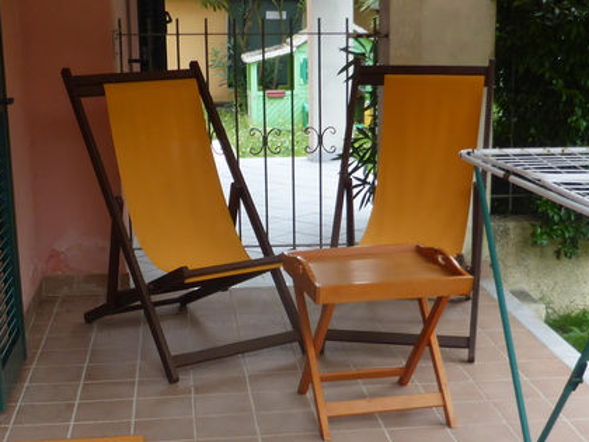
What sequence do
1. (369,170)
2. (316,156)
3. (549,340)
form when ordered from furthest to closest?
(316,156), (369,170), (549,340)

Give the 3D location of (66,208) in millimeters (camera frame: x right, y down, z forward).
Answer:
(-1094, -58, 5254)

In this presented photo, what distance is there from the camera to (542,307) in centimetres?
543

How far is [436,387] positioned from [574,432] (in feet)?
1.91

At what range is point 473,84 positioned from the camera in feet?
14.9

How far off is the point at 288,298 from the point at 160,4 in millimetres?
2872

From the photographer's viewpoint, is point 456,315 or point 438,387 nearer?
point 438,387

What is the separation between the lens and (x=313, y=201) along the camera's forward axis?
8.30 metres

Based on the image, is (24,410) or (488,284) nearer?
(24,410)

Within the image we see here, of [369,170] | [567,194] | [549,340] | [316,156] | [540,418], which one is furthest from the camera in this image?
[316,156]

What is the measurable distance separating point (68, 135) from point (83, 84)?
84 centimetres

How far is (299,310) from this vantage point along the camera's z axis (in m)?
3.83

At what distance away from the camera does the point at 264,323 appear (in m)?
4.88

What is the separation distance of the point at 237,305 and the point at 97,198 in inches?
33.3

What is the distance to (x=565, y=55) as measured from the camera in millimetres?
5586

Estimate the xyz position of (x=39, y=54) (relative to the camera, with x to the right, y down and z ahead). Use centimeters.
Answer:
(-118, -77, 511)

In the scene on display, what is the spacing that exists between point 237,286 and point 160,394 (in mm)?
1620

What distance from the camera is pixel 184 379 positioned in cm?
416

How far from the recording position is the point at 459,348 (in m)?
4.50

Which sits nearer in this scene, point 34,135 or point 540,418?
point 540,418

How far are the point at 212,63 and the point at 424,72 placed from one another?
50.9 feet

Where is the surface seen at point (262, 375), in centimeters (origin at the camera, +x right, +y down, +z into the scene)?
(-12, 60, 421)

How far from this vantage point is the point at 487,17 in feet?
18.0
